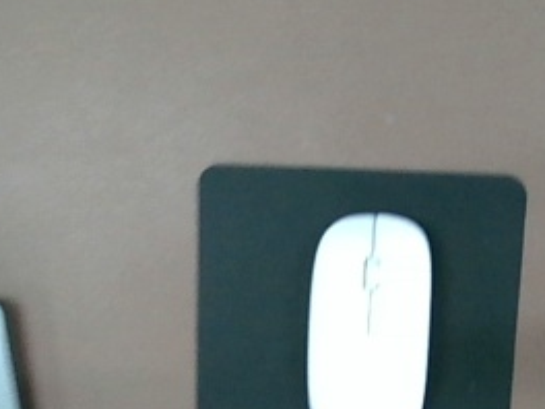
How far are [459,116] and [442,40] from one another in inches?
1.46

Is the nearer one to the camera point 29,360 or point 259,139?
point 259,139

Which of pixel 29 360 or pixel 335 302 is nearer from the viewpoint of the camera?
pixel 335 302

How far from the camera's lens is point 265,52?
405mm

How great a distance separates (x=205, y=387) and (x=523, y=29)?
23.9 cm

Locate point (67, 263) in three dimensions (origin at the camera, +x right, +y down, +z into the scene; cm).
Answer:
(-10.7, 3.1, 42.7)

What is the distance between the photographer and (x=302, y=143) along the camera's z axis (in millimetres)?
404

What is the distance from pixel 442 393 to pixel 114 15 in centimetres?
25.1

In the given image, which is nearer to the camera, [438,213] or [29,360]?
[438,213]

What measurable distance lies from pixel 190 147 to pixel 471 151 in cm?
14.0

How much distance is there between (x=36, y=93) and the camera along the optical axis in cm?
42.5

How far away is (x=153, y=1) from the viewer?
41.3 cm

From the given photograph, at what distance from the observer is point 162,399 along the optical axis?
1.388 feet

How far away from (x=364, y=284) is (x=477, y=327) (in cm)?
6.6

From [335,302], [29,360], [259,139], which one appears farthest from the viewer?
[29,360]

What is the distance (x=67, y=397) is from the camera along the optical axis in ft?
1.416

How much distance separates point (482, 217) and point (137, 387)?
0.657 feet

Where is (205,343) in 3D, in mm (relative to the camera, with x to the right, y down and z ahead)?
(-35, 73, 417)

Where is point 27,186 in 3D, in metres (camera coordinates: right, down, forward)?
(-0.126, -0.008, 0.428)

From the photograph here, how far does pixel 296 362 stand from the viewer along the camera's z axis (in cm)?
41.0

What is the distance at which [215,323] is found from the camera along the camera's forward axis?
415 millimetres

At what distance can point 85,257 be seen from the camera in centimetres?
42.6

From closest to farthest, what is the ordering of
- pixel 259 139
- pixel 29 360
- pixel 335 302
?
pixel 335 302, pixel 259 139, pixel 29 360
